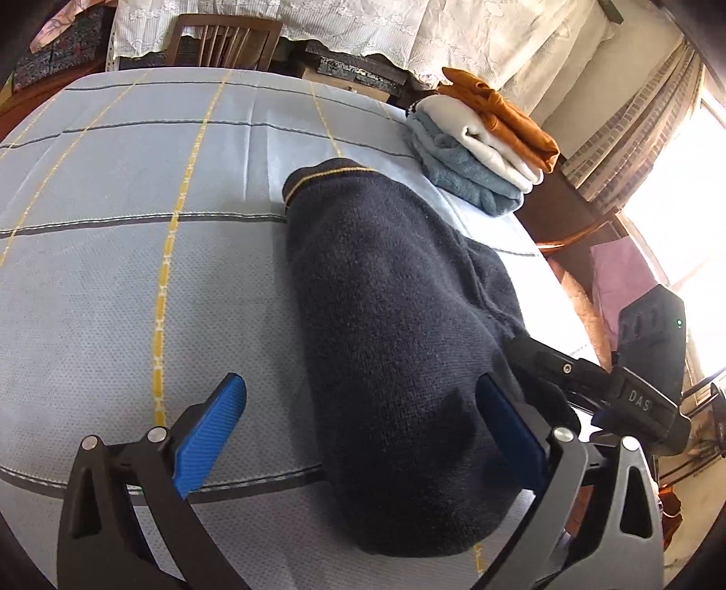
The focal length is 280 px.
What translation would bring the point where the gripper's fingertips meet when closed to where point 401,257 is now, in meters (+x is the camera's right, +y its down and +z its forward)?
(0.021, -0.056, 0.010)

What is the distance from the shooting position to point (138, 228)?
13.4 centimetres

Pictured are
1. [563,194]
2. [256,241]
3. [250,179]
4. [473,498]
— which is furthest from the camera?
[563,194]

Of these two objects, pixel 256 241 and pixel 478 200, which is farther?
pixel 478 200

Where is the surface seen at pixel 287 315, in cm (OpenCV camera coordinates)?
(-4.0, 0.9, 15.1)

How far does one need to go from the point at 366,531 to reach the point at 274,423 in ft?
0.21

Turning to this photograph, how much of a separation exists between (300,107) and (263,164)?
7.35 inches

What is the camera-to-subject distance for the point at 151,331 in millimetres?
112

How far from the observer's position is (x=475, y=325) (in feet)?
0.46

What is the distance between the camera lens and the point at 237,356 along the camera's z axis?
127mm

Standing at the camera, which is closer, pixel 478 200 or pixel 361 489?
pixel 361 489

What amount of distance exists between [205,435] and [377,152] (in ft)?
1.17

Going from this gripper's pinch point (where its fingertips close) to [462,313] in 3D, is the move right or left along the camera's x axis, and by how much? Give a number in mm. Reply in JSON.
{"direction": "right", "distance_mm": 53}

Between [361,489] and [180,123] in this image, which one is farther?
[180,123]

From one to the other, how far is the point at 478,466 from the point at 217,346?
13.2cm

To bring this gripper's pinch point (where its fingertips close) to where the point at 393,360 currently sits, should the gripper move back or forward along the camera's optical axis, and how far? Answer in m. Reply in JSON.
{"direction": "back", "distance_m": 0.024}

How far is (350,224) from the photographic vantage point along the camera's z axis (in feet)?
0.48

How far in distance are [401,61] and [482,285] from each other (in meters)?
0.97

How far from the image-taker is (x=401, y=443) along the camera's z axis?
9.1 cm

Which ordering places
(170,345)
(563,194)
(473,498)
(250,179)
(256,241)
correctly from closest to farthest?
(473,498) → (170,345) → (256,241) → (250,179) → (563,194)

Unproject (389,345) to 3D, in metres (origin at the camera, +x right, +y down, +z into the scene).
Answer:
(0.011, 0.018, 0.109)

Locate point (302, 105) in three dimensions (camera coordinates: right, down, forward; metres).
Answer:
(-0.085, -0.282, 0.332)

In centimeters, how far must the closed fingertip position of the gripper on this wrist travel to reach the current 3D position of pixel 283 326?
4.9

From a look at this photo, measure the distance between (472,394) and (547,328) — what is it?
24.6 centimetres

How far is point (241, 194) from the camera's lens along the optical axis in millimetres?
187

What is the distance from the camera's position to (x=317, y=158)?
260 mm

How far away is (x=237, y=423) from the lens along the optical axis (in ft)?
0.36
